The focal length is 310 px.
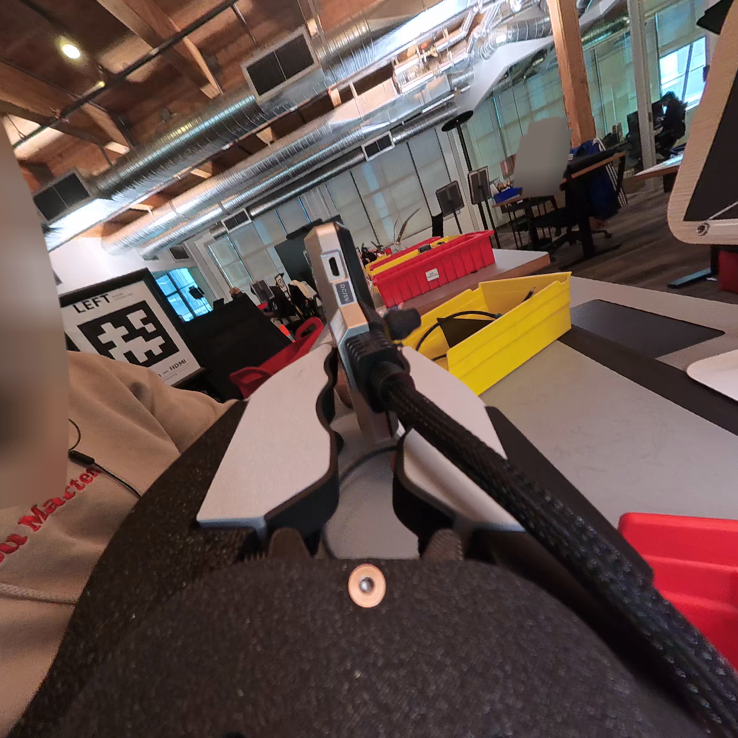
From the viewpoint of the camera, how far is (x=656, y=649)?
4.5 cm

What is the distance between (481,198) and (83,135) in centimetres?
402.9

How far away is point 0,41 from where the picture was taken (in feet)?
7.660

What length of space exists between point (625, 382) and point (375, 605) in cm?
47.0

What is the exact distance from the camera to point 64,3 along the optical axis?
89.70 inches

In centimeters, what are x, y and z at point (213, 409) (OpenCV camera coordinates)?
(-25.7, 6.6, 51.1)

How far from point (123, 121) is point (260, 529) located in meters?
5.337

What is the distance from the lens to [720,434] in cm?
28.3

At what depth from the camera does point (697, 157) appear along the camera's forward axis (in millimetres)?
316

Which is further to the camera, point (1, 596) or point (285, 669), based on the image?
point (1, 596)

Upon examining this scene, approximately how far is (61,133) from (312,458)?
5.186 metres

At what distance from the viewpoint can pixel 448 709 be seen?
1.51 inches

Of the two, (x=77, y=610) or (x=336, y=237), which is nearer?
(x=77, y=610)

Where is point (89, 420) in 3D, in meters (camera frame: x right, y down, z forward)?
(-0.325, 0.060, 0.359)

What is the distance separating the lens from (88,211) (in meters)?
3.493

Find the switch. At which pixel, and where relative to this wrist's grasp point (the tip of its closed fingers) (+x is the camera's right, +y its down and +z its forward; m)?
(346, 319), offset (-0.007, -0.009, -0.036)

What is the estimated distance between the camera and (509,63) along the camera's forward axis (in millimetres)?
4359

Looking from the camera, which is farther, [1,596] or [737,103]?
[737,103]
